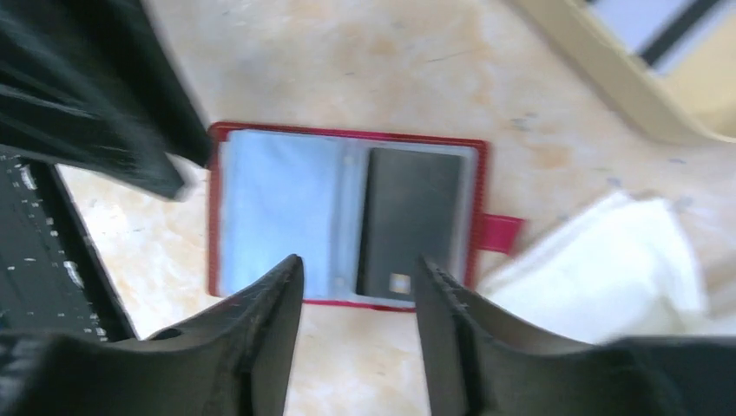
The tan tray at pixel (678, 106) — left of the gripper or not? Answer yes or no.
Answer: No
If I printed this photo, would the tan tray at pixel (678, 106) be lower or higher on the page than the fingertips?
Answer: Higher
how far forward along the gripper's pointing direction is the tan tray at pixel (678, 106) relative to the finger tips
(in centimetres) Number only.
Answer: 5.8
